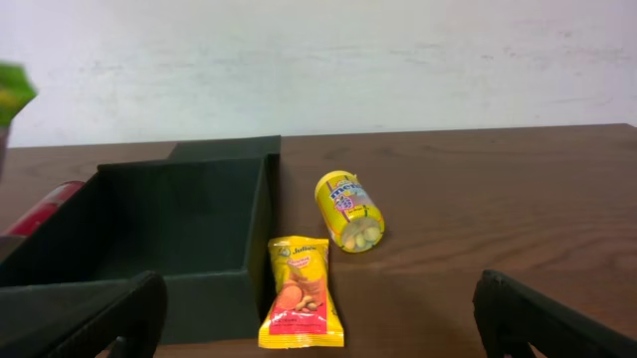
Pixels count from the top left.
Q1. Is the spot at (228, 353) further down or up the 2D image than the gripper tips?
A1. In the 2D image, the spot at (228, 353) appears further down.

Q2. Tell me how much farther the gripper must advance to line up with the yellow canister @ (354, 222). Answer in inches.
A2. I'd say 7.7 inches.

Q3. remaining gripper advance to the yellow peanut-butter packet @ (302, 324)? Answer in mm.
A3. That'd be 107 millimetres.

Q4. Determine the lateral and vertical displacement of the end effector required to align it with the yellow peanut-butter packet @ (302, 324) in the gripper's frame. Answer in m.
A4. Aligning the claw with the yellow peanut-butter packet @ (302, 324) in gripper coordinates takes 0.011 metres left and 0.136 metres down.

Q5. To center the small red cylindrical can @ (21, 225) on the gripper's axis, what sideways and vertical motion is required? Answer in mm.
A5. The in-plane displacement from the gripper axis to the small red cylindrical can @ (21, 225) amounts to 284 millimetres left and 98 millimetres down.

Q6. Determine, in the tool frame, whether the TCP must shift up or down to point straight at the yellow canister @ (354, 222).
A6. In gripper coordinates, pointing straight at the yellow canister @ (354, 222) requires the gripper to move down.

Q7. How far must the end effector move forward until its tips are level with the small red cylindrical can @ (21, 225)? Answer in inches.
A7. The small red cylindrical can @ (21, 225) is 7.4 inches ahead.

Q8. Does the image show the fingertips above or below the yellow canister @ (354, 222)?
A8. The fingertips appear below the yellow canister @ (354, 222) in the image.

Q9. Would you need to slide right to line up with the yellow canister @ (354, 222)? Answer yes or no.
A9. yes

